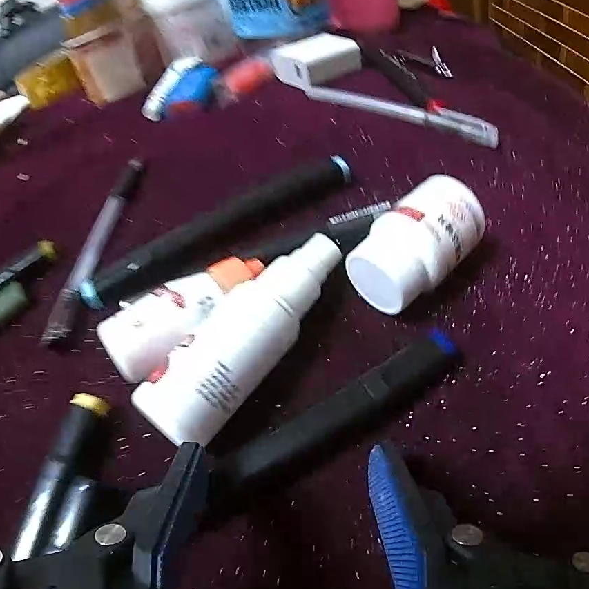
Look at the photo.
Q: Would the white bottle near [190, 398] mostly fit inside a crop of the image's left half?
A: yes
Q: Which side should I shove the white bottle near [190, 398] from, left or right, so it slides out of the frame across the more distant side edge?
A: left
